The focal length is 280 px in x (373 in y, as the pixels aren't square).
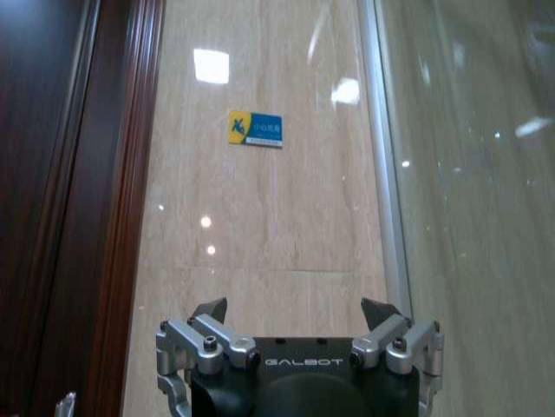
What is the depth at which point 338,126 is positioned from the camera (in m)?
0.641

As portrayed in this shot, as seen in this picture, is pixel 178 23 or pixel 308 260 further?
pixel 178 23

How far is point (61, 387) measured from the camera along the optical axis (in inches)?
19.67

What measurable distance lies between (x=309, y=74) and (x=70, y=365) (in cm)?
66.1

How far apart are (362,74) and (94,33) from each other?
2.230 ft

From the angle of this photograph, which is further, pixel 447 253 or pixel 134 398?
pixel 447 253

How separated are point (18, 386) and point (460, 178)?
3.156 ft

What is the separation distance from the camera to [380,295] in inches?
21.95

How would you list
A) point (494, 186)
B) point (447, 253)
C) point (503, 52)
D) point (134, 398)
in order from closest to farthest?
point (134, 398) < point (447, 253) < point (494, 186) < point (503, 52)

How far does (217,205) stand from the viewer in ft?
1.781

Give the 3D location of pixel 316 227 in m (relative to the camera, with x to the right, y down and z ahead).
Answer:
(0.074, 0.020, 0.567)

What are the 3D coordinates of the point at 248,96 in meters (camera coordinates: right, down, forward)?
(-0.069, -0.192, 0.619)

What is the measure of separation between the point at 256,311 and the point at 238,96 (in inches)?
13.52

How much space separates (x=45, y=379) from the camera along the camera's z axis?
0.499m

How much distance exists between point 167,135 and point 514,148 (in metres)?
0.884

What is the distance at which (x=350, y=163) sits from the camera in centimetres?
62.1

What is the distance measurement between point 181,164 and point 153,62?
18.7cm

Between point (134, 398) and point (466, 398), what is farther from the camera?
point (466, 398)

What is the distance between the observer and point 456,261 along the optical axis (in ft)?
2.043

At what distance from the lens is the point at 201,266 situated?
509 millimetres

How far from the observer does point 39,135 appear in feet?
2.012

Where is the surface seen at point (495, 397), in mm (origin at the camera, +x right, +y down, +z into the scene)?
(440, 281, 570)

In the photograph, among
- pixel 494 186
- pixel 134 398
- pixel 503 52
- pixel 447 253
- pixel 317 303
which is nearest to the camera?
pixel 134 398
